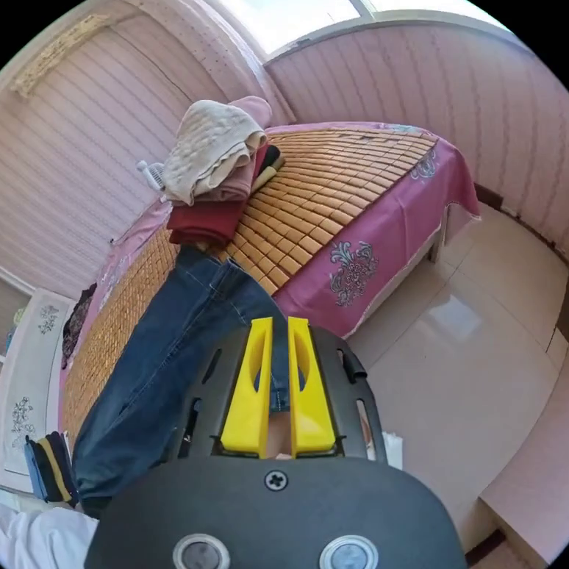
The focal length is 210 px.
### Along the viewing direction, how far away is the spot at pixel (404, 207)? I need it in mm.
372 mm.

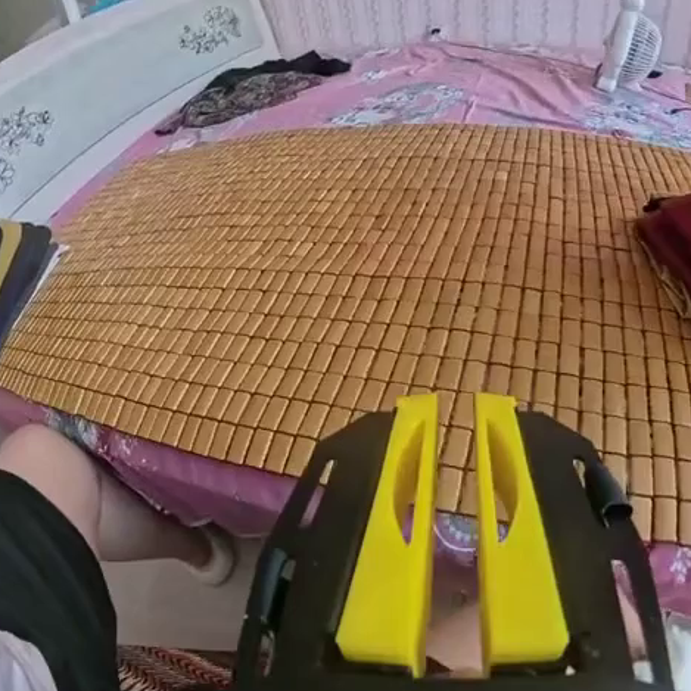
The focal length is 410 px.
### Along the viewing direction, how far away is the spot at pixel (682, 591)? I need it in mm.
267 mm.

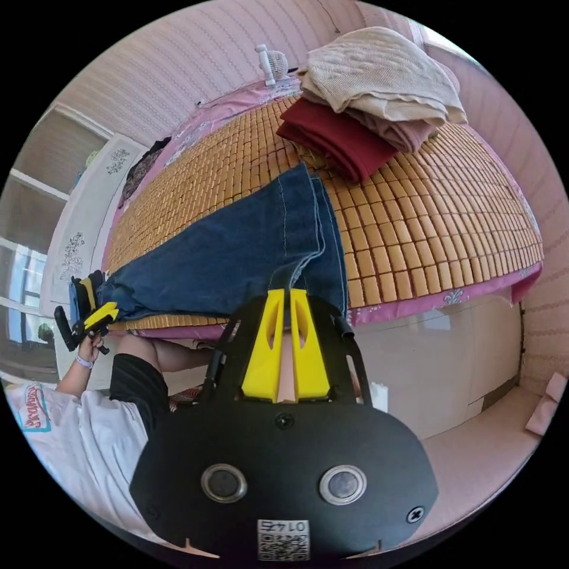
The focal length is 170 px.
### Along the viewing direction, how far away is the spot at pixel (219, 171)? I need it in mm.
425 mm.

